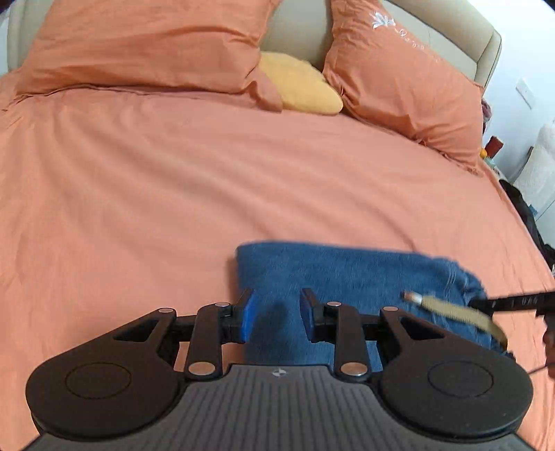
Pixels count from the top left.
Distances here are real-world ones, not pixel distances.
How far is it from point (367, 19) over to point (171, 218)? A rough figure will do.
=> 28 inches
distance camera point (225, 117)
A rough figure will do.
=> 15 inches
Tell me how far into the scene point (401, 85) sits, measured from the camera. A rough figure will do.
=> 22 inches
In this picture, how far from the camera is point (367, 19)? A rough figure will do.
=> 19 inches
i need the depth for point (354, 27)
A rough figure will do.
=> 20 inches
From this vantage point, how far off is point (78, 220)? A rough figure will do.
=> 8 inches
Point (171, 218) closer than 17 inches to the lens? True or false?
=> True
